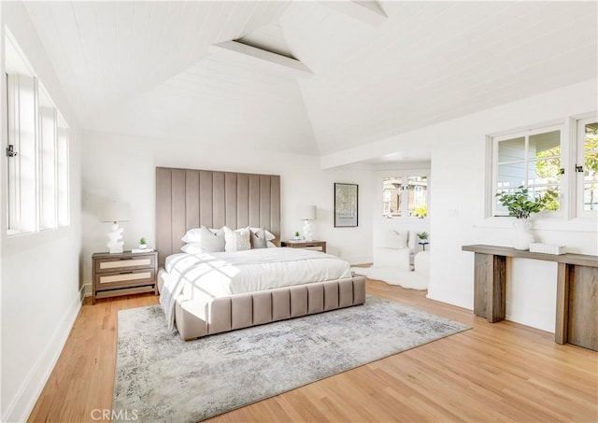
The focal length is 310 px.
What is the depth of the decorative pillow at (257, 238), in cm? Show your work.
Endpoints: (259, 228), (258, 248)
Physical size ≈ 32.5 cm
Size in pixels = √((259 - 258)² + (248 - 228)²) = 20 px
Depth = focal length × physical size / size in pixels = 310 × 32.5 / 20 = 503.8 cm
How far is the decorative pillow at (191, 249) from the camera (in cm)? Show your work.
Endpoints: (180, 248), (201, 248)
Physical size ≈ 32.2 cm
Size in pixels = 201 - 180 = 21 px
Depth = focal length × physical size / size in pixels = 310 × 32.2 / 21 = 475.3 cm
